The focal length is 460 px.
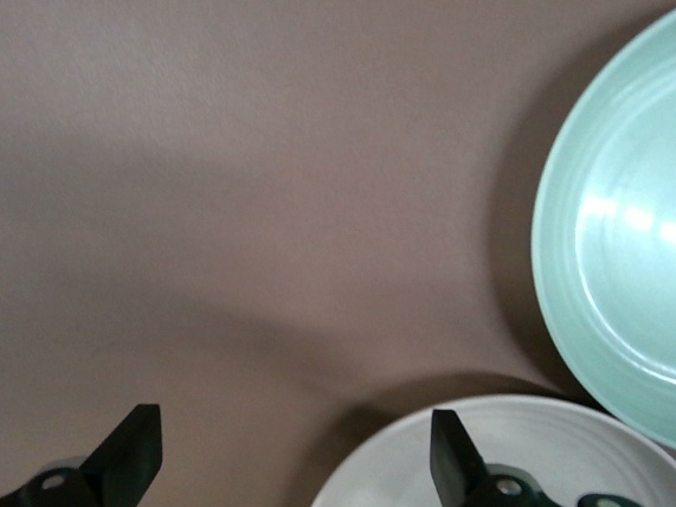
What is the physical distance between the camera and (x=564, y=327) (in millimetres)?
198

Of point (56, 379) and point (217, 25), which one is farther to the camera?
point (56, 379)

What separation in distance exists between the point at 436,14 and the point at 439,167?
0.223 ft

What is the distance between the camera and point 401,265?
0.727 feet

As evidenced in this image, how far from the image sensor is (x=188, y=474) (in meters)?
0.241

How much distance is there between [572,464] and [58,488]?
0.709 feet

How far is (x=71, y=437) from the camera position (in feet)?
0.794

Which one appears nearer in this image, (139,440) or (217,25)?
(139,440)

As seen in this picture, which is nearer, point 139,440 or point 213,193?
point 139,440

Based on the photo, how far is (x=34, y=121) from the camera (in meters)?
0.222

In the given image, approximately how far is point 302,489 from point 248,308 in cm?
10.1

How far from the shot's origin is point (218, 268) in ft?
0.743

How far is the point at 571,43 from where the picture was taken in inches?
8.10

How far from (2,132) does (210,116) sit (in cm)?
10.7

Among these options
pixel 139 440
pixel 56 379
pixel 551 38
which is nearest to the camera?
pixel 139 440

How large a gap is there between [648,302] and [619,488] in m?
0.089

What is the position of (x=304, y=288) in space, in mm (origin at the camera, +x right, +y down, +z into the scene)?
(-16, 17, 225)

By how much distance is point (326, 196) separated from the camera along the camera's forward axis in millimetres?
219

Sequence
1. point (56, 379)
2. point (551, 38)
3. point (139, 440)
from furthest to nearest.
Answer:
1. point (56, 379)
2. point (551, 38)
3. point (139, 440)

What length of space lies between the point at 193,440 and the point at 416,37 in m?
0.228

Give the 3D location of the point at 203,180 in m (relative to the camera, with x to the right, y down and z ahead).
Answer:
(-0.066, -0.035, 0.222)

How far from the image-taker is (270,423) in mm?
235

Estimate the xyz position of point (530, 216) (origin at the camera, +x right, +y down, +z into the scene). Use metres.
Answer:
(0.090, -0.017, 0.216)
